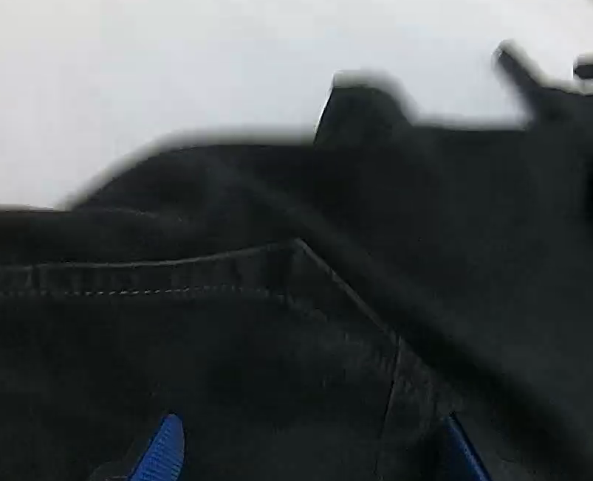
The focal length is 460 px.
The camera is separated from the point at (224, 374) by 12.7 cm.
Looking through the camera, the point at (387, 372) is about 12.7 cm away.
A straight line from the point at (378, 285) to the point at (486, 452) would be 6.5 cm long.
